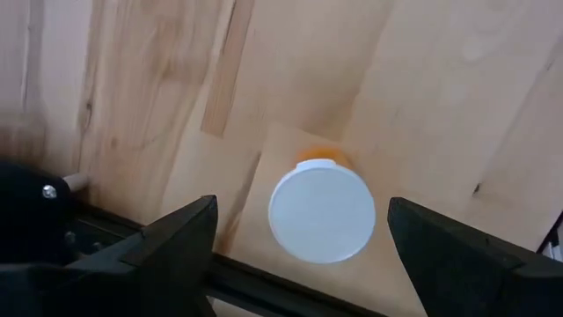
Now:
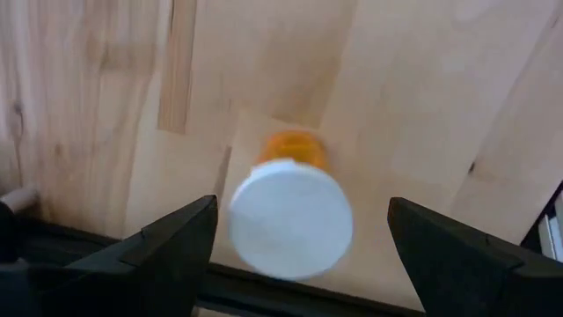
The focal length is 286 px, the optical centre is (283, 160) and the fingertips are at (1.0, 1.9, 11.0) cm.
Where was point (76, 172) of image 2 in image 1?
[125, 163]
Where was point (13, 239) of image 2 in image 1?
[63, 215]
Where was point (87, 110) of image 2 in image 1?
[144, 111]
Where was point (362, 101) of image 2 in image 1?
[379, 122]
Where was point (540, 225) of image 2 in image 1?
[543, 252]
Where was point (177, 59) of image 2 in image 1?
[224, 75]
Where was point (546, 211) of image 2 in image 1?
[549, 239]
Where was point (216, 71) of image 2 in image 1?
[255, 89]
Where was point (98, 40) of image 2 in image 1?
[163, 56]
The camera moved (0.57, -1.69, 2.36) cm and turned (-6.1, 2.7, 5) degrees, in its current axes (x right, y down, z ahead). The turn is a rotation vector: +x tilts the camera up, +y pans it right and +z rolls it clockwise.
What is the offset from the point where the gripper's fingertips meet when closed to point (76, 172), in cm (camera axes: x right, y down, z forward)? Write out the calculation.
Same point in image 1: (125, 163)
Lens distortion: small
Corrected for the turn = (125, 163) rotated by (6.1, -2.7, -5) degrees = (106, 147)
Shift in x = 106 - 76 = 30 px
Pixels from centre = 106 - 283 = -177 px
Depth = (focal length · move right - pixels from centre · move ahead) / shift = (286 · 0.57 - (-177) · 2.36) / 30 = (163.02 - (-417.72)) / 30 = 580.74 / 30 = 19.4 cm
Right of the camera ≈ -14.2 cm
Down from the camera ≈ 0.8 cm
Offset = (right, down, depth) - fingertips = (-14.2, 0.8, 19.4) - (1.0, 1.9, 11.0) = (-15.2, -1.1, 8.4) cm
Between the fingers? no
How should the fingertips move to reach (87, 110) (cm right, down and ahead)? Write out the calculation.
Same point in image 1: (144, 111)
Lens distortion: small
Corrected for the turn = (144, 111) rotated by (6.1, -2.7, -5) degrees = (118, 91)
Shift in x = 118 - 87 = 31 px
Pixels from centre = 118 - 283 = -165 px
Depth = (focal length · move right - pixels from centre · move ahead) / shift = (286 · 0.57 - (-165) · 2.36) / 31 = (163.02 - (-389.4)) / 31 = 552.42 / 31 = 17.8 cm
Right of the camera = (x - centre x) · depth / focal length = (87 - 283) · 17.8 / 286 = -12.2 cm
Down from the camera = (y - centre y) · depth / focal length = (110 - 160) · 17.8 / 286 = -3.1 cm
Offset = (right, down, depth) - fingertips = (-12.2, -3.1, 17.8) - (1.0, 1.9, 11.0) = (-13.2, -5.0, 6.8) cm
Between the fingers? no
